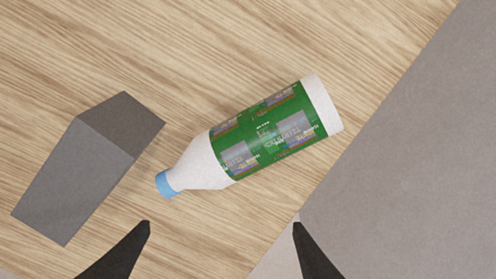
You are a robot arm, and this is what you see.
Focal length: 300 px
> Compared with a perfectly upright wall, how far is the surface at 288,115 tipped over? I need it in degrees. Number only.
62
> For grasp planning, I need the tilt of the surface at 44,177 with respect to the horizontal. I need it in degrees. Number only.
0
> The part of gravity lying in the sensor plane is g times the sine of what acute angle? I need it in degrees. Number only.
22
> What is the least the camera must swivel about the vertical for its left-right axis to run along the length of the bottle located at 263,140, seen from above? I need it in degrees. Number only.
30
